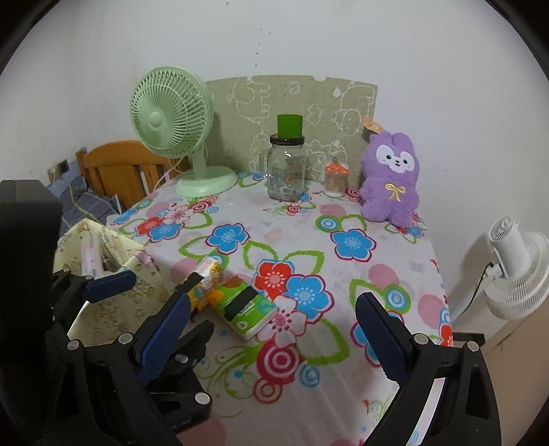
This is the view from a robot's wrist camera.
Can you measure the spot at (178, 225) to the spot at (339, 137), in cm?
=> Around 43 cm.
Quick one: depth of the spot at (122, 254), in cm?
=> 23 cm, roughly.
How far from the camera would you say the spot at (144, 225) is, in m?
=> Close to 0.40 m.
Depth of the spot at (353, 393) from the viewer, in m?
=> 0.16 m from the camera.
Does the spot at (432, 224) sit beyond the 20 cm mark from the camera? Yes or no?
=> Yes
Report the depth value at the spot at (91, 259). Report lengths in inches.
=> Around 8 in.
